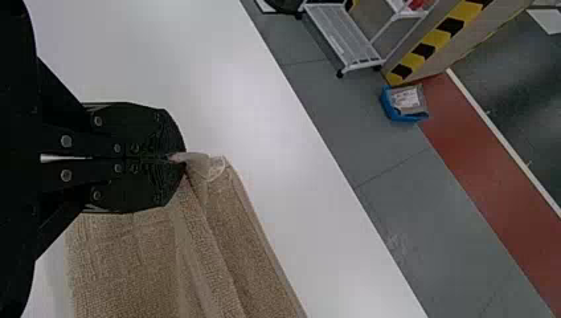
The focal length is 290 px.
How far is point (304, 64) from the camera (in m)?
1.725
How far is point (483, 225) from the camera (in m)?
1.719
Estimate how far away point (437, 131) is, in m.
1.981
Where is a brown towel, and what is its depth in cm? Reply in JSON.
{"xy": [173, 261], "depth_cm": 25.7}
